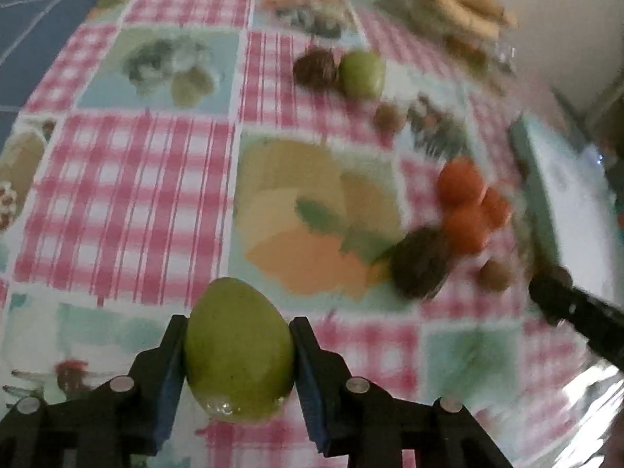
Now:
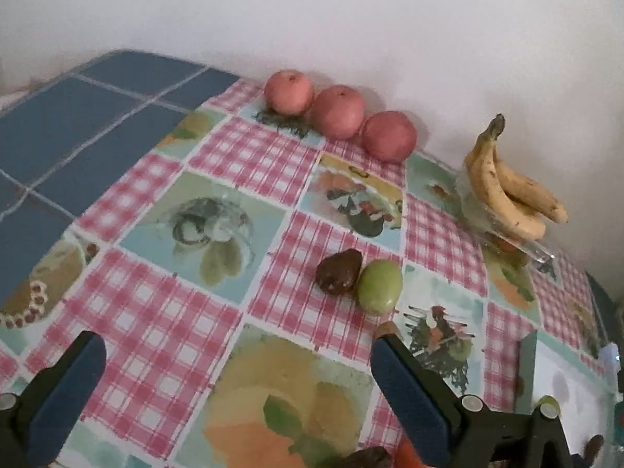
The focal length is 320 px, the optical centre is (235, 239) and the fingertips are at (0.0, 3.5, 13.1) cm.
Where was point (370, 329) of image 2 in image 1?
[367, 116]
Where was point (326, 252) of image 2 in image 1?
[295, 57]
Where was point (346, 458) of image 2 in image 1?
[401, 243]
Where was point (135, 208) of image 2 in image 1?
[82, 74]
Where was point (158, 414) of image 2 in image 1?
[185, 256]
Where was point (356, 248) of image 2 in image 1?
[323, 50]
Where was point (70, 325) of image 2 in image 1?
[51, 206]
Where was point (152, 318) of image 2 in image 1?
[139, 158]
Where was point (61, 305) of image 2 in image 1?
[33, 191]
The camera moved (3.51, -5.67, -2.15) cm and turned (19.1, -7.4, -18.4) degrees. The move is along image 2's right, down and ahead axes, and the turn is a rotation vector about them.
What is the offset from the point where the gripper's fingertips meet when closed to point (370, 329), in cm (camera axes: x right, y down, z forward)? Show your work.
Same point in image 1: (367, 116)
Lens distortion: too large to triangulate
Depth ≈ 25.0 cm
Right of the camera ≈ 11.6 cm
Down from the camera ≈ 7.7 cm
Offset = (right, down, depth) - fingertips = (11.6, 7.7, 25.0) - (0.0, 3.5, 13.1) = (11.6, 4.2, 11.9) cm
Between the fingers? no
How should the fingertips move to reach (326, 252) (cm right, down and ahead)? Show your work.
Same point in image 1: (295, 57)
Lens distortion: too large to triangulate
Depth ≈ 29.2 cm
Right of the camera ≈ 8.6 cm
Down from the camera ≈ 1.2 cm
Offset = (right, down, depth) - fingertips = (8.6, 1.2, 29.2) - (0.0, 3.5, 13.1) = (8.6, -2.3, 16.1) cm
Between the fingers? no
